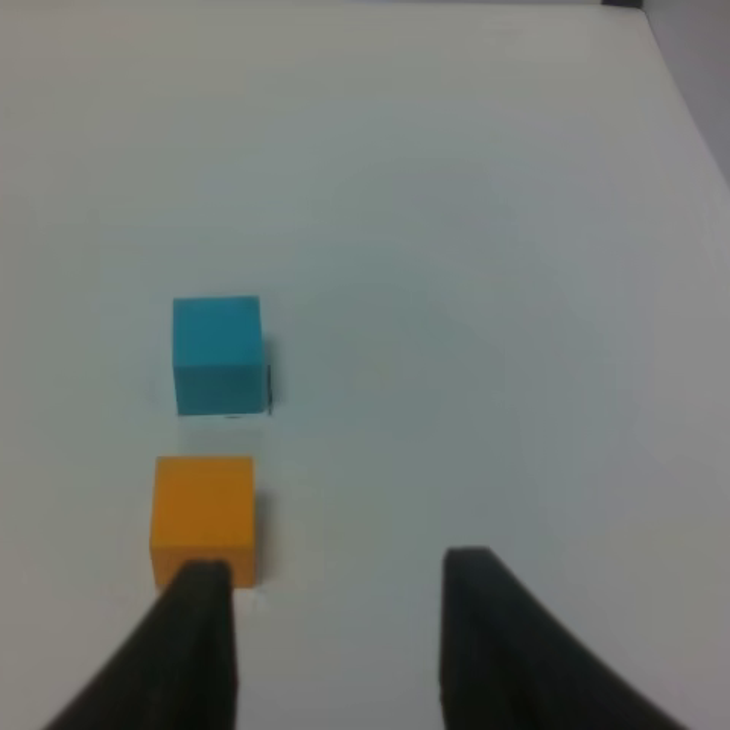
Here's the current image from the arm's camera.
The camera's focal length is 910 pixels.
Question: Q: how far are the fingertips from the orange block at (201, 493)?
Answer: 9.6 inches

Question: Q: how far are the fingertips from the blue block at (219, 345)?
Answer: 11.4 inches

